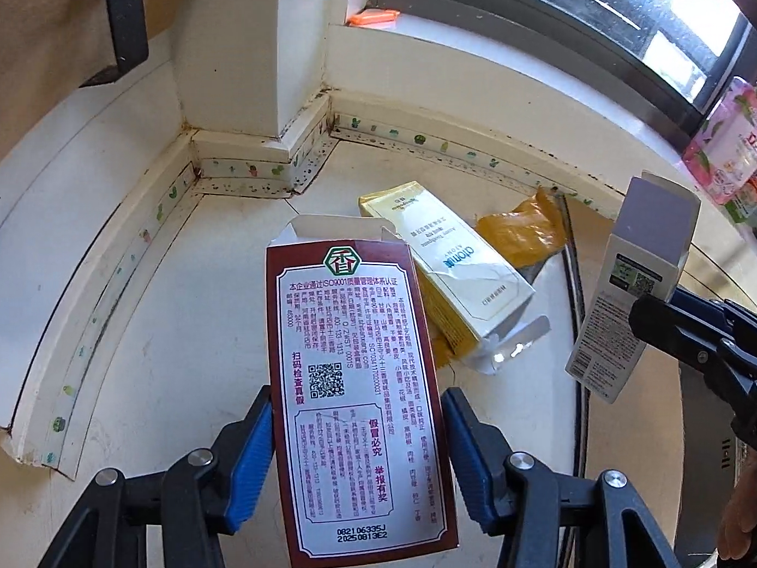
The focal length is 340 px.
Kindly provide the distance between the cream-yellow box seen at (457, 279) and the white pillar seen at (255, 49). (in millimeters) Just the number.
197
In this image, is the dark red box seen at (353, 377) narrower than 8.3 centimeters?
Yes
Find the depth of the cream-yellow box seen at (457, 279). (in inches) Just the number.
7.3
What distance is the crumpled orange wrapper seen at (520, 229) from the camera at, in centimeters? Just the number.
21.0
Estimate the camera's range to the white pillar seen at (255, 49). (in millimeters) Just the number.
164
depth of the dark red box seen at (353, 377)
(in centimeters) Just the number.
10.9
